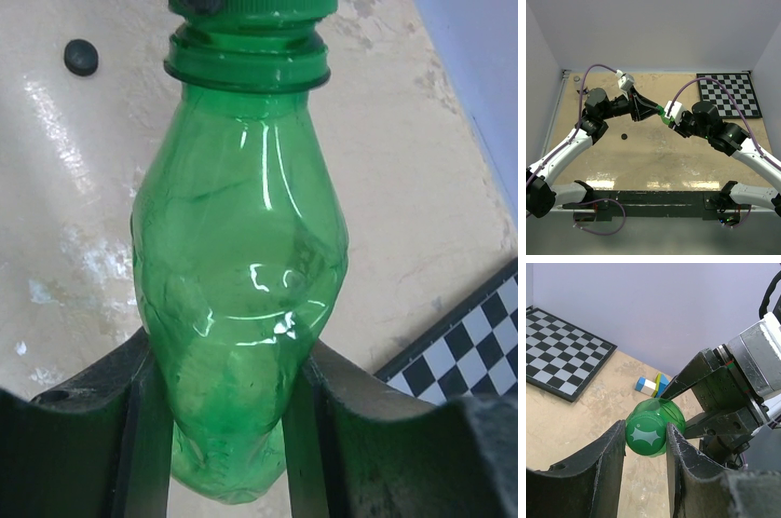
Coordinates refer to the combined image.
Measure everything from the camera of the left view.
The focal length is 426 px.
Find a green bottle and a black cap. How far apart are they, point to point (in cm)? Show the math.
Green bottle: at (241, 281), depth ≈ 8.6 cm
Black cap: at (80, 53), depth ≈ 37.8 cm
Gap in the image plane ≈ 23.9 cm
Depth gap = 37.8 - 8.6 = 29.2 cm
Straight-line distance = sqrt(gap in the image plane^2 + depth gap^2) = sqrt(23.9^2 + 29.2^2) = 37.7 cm
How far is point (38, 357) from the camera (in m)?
0.352
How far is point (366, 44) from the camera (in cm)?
51.1
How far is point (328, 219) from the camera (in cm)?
9.3
